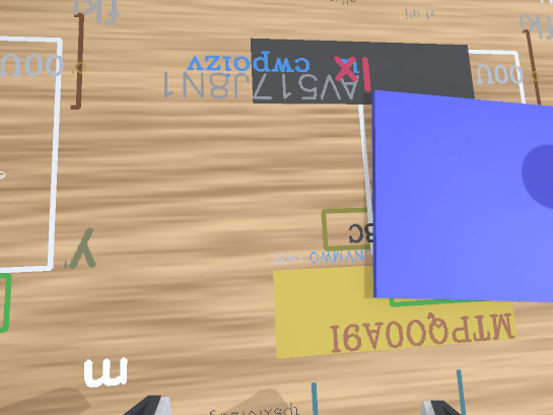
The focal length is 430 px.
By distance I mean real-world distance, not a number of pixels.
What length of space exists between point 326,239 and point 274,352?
0.049 m

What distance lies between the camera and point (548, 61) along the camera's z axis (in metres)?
0.202

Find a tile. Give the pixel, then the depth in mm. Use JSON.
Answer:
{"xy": [469, 200], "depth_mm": 180}

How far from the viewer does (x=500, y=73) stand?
19.8 cm

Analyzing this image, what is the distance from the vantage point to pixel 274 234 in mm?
173

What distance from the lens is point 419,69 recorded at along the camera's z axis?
19.4 centimetres

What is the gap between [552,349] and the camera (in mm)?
176

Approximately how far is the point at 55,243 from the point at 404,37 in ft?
0.565

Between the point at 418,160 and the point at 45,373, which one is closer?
the point at 45,373

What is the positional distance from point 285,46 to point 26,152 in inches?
4.47

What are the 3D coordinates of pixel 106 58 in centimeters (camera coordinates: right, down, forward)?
(-7.0, -6.1, 18.0)

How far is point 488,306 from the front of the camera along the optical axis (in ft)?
0.579

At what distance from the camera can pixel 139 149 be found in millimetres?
174

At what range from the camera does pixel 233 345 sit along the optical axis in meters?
0.164

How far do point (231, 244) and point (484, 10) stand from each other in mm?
164

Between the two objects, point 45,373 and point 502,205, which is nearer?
point 45,373

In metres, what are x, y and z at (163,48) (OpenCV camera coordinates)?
(-0.047, -0.067, 0.183)
